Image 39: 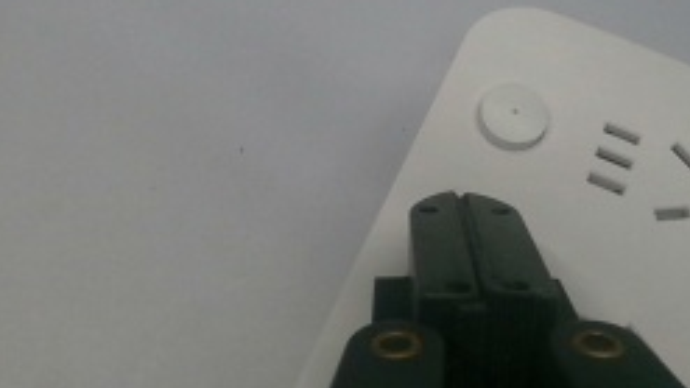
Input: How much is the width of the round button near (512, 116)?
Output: 1.5 cm.
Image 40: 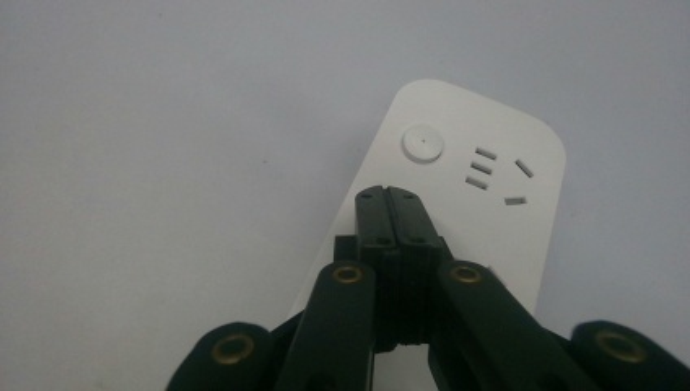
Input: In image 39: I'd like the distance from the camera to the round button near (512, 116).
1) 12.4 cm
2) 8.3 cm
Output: 1)
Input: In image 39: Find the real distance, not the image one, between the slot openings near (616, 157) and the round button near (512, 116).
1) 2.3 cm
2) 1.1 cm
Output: 1)
